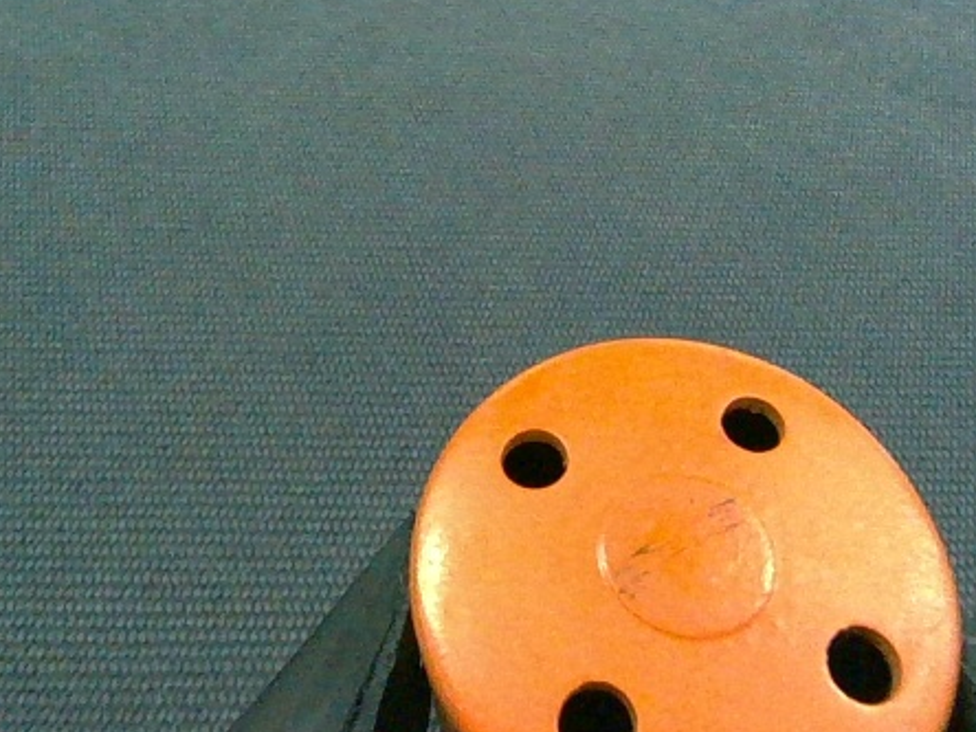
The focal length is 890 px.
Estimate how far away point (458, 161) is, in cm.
21.8
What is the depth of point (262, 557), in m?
0.151
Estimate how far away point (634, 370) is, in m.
0.084
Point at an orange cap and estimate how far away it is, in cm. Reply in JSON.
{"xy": [684, 599], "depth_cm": 7.0}
